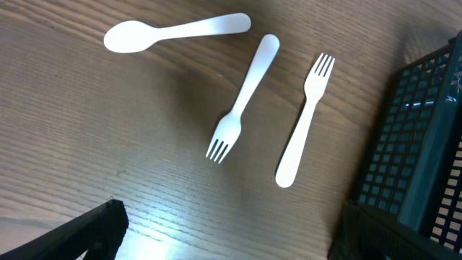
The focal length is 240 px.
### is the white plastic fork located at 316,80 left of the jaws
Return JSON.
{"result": false}

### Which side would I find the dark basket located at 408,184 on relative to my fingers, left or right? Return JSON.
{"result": "right"}

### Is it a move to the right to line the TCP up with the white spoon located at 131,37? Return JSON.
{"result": false}

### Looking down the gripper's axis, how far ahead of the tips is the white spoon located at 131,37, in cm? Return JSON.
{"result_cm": 20}

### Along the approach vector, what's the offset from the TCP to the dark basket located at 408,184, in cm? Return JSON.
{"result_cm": 10}

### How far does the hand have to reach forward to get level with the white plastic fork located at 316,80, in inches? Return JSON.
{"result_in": 8}

